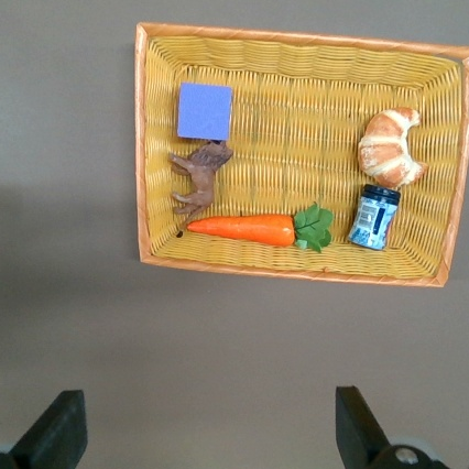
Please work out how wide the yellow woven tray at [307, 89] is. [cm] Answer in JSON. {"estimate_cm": 39.2}
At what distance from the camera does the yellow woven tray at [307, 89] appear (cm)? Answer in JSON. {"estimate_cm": 54.7}
